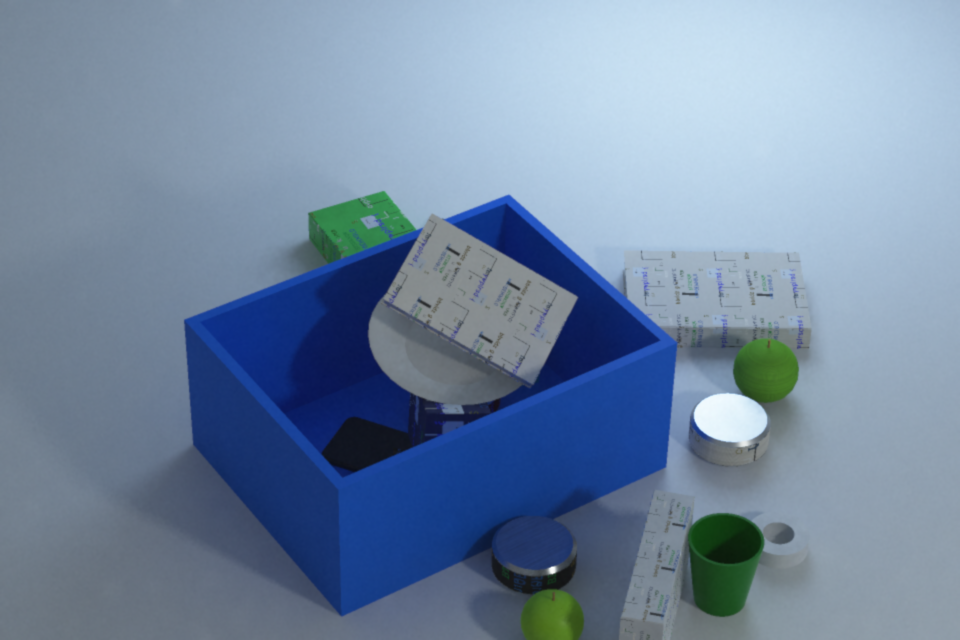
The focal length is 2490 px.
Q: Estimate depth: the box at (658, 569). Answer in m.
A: 2.37 meters
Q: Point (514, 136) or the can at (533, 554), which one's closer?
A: the can at (533, 554)
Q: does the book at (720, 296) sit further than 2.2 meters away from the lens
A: yep
